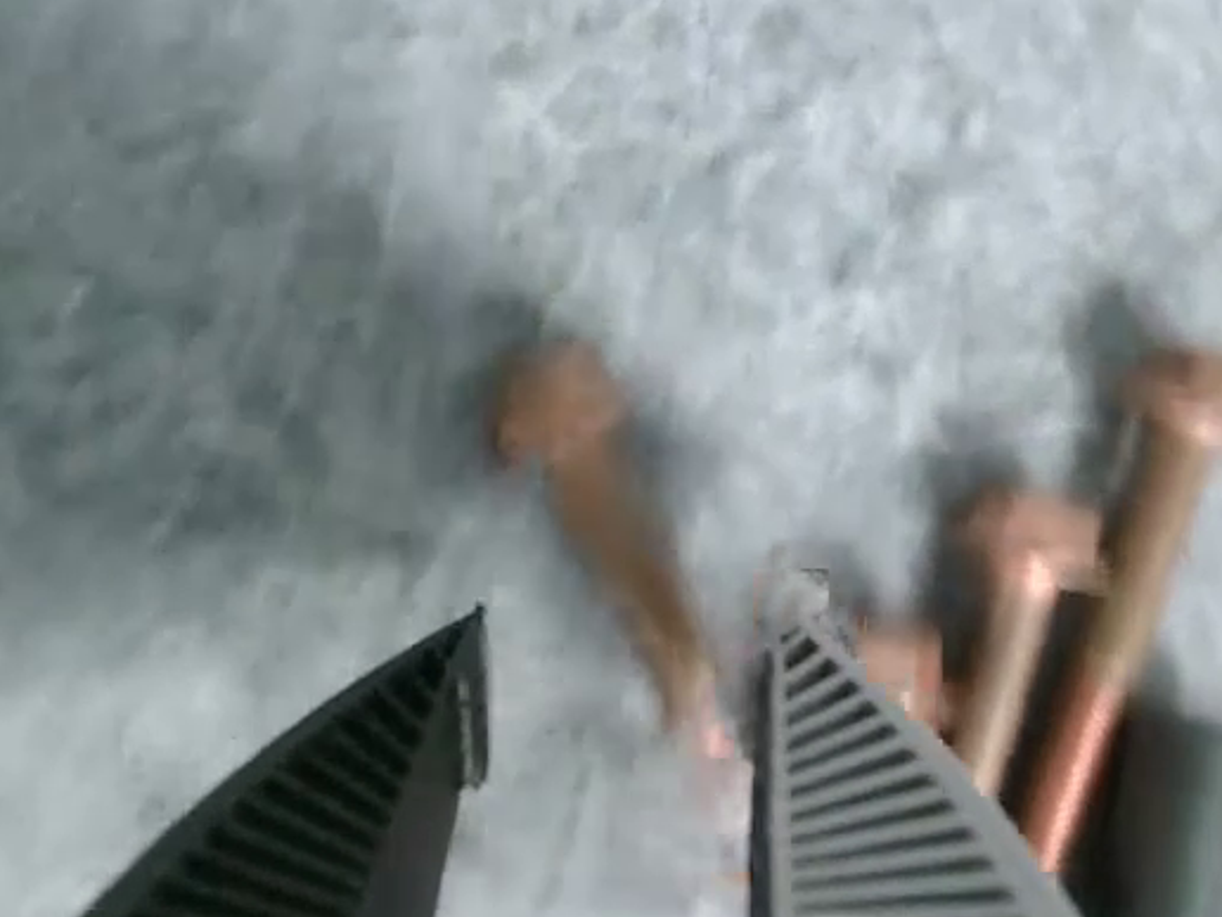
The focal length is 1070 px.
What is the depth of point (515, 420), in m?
0.125
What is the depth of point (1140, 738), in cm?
14.1
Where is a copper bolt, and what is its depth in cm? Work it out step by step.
Pixel: (595, 520)
Edge pixels: (525, 364), (714, 679)
Size in pixels = √((714 − 525)² + (679 − 364)²) = 367 px
Actual size ≈ 4.8 cm
Distance = focal length × actual size ÷ size in pixels = 1070 × 4.8 ÷ 367 = 14.0 cm
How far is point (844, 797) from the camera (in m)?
0.095
